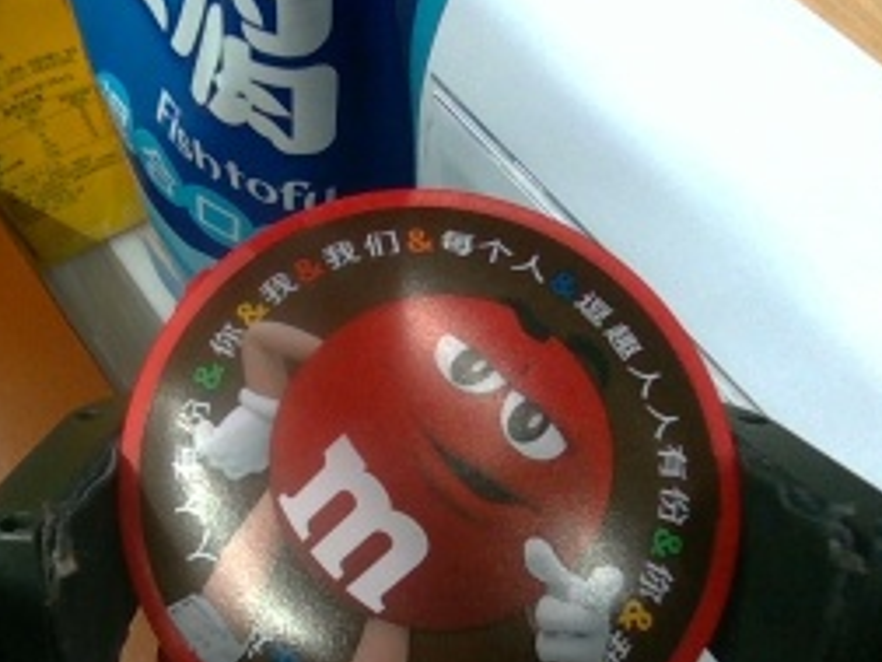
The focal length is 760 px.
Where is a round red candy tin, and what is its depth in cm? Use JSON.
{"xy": [432, 499], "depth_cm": 7.9}
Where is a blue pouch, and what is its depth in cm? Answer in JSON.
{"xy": [267, 96], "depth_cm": 9.9}
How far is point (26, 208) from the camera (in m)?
0.218
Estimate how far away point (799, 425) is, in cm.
22.6
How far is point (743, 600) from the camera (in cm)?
7.9
